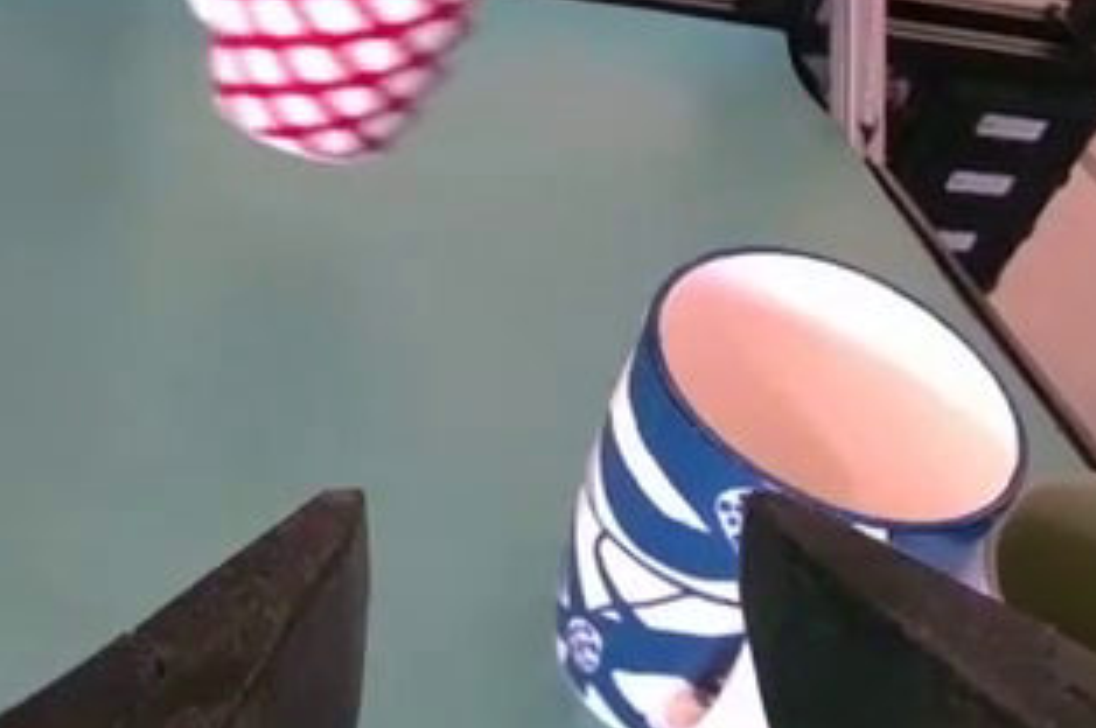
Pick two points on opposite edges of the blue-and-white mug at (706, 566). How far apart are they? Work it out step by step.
Actual span: about 12.6 cm
Endpoints: (596, 713), (907, 299)
Span in pixels = sqrt((907 - 596)^2 + (713 - 299)^2) = 518 px
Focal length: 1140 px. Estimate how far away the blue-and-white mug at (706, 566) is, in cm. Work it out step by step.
Distance = focal length * actual span / span in pixels = 1140 * 12.6 / 518 = 27.7 cm
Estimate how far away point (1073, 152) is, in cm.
71.2
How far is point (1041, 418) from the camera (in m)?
0.422
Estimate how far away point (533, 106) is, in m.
0.507
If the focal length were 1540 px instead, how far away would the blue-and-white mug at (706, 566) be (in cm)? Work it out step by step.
Distance = focal length * actual span / span in pixels = 1540 * 12.6 / 518 = 37.5 cm
